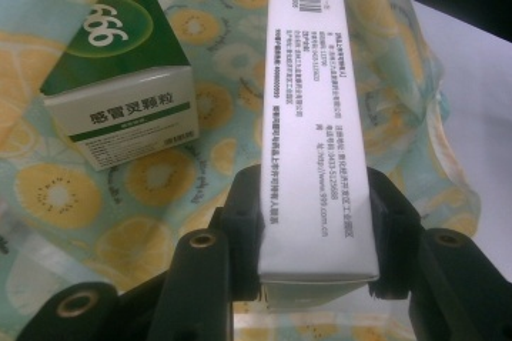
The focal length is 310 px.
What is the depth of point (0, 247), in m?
0.179
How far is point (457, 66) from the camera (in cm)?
34.2
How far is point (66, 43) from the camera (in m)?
0.166
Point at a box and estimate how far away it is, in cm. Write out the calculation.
Pixel: (117, 89)
Edges: (44, 104), (185, 57)
Apparent size = sqrt((185 - 44)^2 + (104 - 57)^2) = 149 px
True size: about 7.4 cm
Distance = focal length * true size / apparent size = 310 * 7.4 / 149 = 15.4 cm
